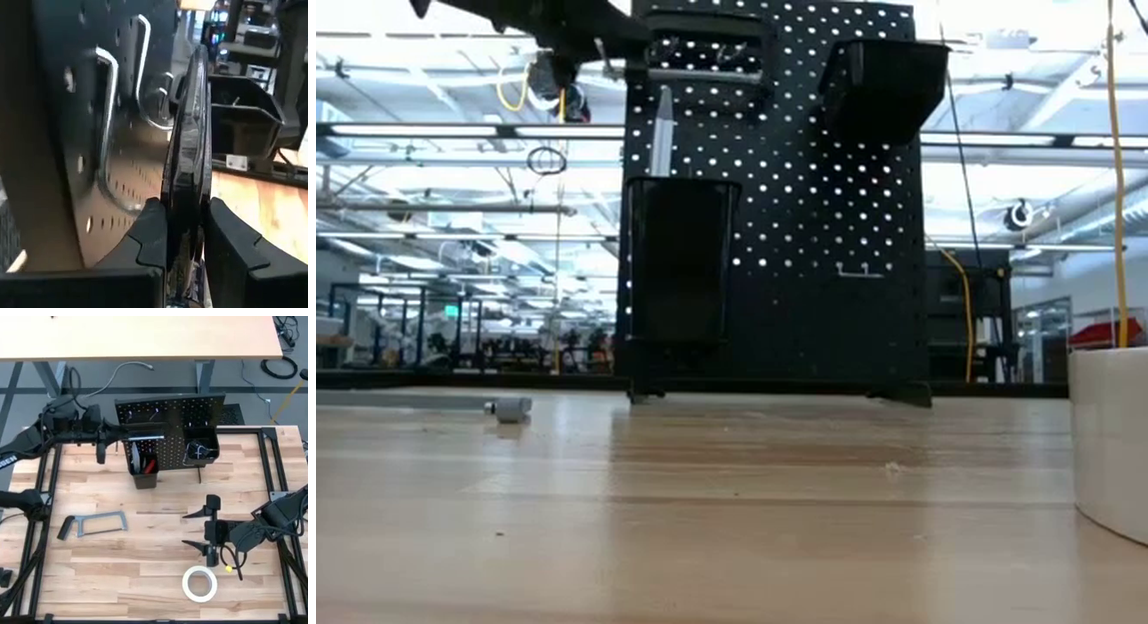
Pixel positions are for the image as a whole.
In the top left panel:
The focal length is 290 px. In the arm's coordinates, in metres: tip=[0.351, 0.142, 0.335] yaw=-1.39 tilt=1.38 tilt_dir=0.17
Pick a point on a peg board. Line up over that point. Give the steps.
Peg board: at (55, 116)
Going straight down, the gripper lands at: (191, 213)
Offset right in the image ≈ -0.040 m
Offset up in the image ≈ -0.017 m (measured parallel to the ground, though from here the point appears above the landing spot)
Image right, in the arm's axes = (cos(yaw), sin(yaw)) = (cos(-1.39), sin(-1.39)) = (0.180, -0.984)
Image up, in the arm's axes = (-sin(yaw), cos(yaw)) = (0.984, 0.180)
Move = offset right × image right + offset up × image up = -0.040 × (0.180, -0.984) + (-0.017) × (0.984, 0.180) = (-0.024, 0.036) m
Goal = tip + move = (0.351, 0.142) + (-0.024, 0.036) = (0.327, 0.178) m
Distance to move = √((-0.024)² + 0.036²) = 0.043 m
Lined up before the move (within 0.02 m)? 0.043 ≥ 0.02, so no
